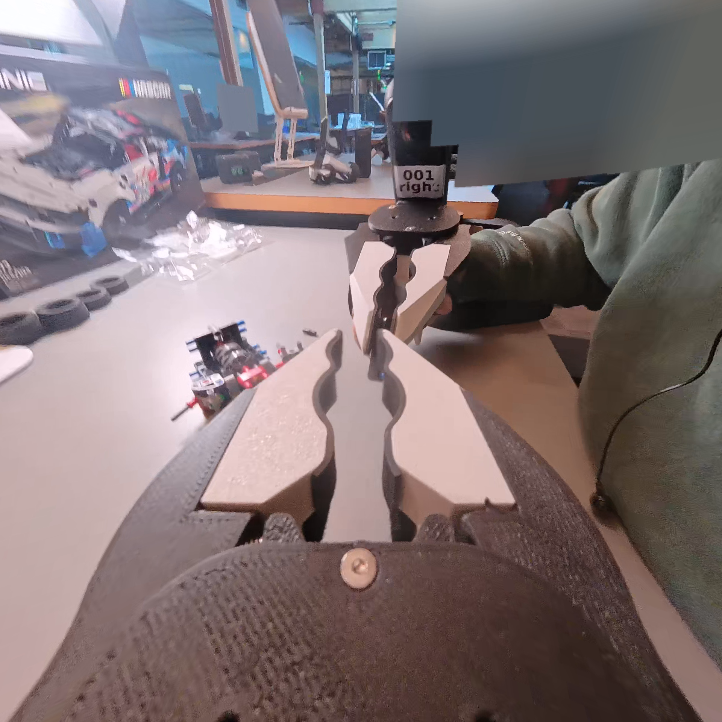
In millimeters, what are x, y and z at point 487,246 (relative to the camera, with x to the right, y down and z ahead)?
(132, -120, 316)

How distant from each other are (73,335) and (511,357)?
48.7cm

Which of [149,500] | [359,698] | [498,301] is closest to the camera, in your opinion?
[359,698]

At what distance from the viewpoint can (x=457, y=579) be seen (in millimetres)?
49

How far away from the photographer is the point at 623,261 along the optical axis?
28.5 centimetres

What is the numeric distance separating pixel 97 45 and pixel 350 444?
74.1cm

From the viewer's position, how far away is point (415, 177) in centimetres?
23.8

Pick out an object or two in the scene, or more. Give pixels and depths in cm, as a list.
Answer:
- set box (86,172): 45.4 cm

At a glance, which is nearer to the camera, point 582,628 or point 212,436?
point 582,628

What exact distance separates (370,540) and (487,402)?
153mm

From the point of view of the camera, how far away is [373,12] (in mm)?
4743

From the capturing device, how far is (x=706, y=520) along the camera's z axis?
15.1cm

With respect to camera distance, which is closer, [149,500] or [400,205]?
[149,500]

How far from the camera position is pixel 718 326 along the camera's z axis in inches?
6.54

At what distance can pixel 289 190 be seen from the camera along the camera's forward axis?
69.7 cm

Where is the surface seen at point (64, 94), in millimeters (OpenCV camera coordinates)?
(-406, -365, 415)

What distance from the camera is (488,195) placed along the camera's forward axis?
65.4 centimetres

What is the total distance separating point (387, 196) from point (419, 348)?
0.47m
